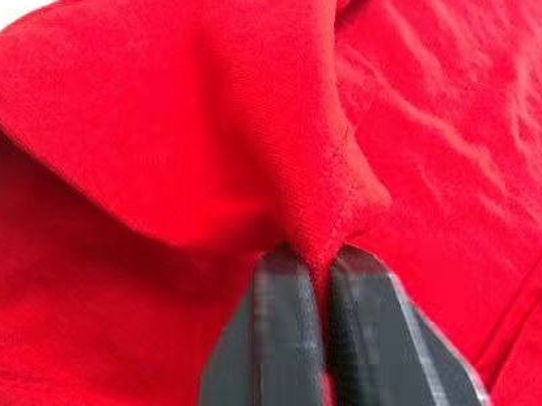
depth of the surface at [109, 381]	10 cm
sensor-to-surface at [540, 25] distance	24 cm
the surface at [488, 193] ↔ the surface at [90, 330] distance	13 cm
nearest pick (the surface at [90, 330], the surface at [431, 96])	The surface at [90, 330]
farther one between the surface at [132, 54] and the surface at [488, 193]	The surface at [488, 193]
depth at the surface at [477, 163]	18 cm
real distance the surface at [132, 54] to the surface at [540, 25]	20 cm
